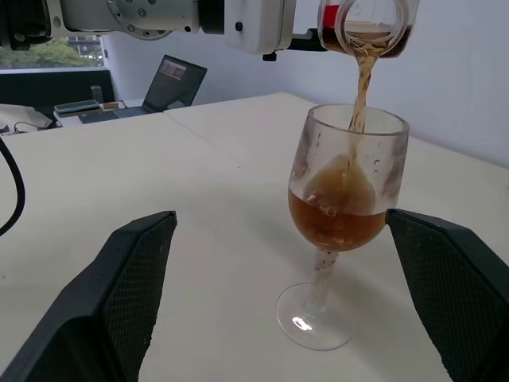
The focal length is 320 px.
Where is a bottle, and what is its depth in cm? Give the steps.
Position in the image: (348, 23)
Edges: (318, 29), (412, 29)
Size in pixels = 412 - 318 = 94 px
Actual size ≈ 5.2 cm
Distance = focal length * actual size / size in pixels = 320 * 5.2 / 94 = 17.7 cm
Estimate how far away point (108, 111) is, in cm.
108.1
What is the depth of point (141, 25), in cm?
24.6
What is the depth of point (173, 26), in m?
0.247
